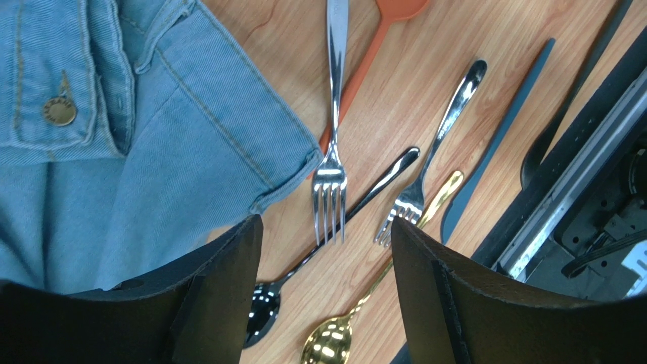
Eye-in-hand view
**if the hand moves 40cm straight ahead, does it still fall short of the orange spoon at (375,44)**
Nope

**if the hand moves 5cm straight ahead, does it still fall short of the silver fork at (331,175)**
Yep

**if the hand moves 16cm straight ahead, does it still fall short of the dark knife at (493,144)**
Nope

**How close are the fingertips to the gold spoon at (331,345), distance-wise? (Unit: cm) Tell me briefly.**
Approximately 17.0cm.

